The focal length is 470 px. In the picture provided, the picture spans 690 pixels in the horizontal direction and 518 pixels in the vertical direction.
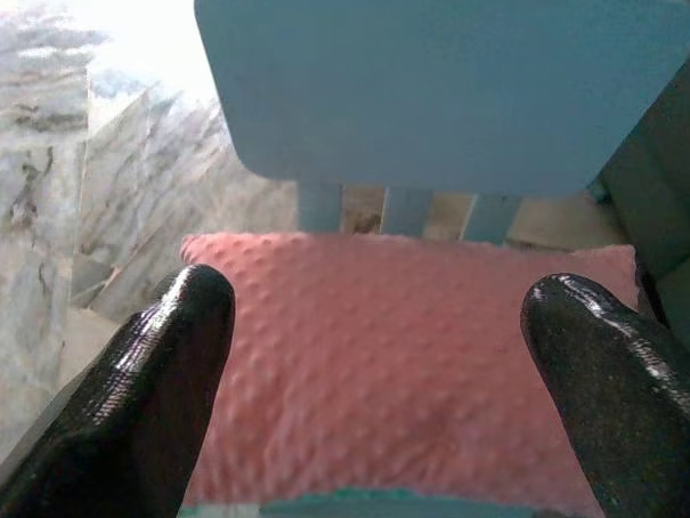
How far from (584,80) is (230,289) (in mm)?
332

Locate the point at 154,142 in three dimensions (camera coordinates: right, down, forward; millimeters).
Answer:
(-451, -277, 1108)

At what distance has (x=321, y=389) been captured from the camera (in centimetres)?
33.5

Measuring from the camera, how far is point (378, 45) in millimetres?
322

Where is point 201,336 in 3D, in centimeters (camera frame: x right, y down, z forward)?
(-2.5, 1.4, 8.2)

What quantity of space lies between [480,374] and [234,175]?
84.2 centimetres

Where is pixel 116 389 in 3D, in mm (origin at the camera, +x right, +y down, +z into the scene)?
(-30, 17, 62)

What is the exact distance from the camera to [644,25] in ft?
0.990

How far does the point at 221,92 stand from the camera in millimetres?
364

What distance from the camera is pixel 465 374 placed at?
0.338 metres

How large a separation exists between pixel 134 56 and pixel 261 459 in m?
1.298

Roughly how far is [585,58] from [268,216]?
0.751 metres

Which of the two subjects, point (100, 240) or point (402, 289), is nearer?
point (402, 289)

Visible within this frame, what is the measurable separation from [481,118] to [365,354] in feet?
0.668

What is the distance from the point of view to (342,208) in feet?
1.533

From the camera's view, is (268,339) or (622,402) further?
(268,339)

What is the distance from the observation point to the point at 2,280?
2.949 ft

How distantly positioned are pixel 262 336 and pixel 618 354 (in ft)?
1.014

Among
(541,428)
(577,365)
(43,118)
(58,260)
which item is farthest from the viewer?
(43,118)

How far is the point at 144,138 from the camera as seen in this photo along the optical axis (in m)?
1.115

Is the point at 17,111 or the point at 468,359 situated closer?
the point at 468,359

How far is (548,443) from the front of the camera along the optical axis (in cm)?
32.4

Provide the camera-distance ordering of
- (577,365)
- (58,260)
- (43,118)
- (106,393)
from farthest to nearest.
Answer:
(43,118) > (58,260) > (577,365) > (106,393)
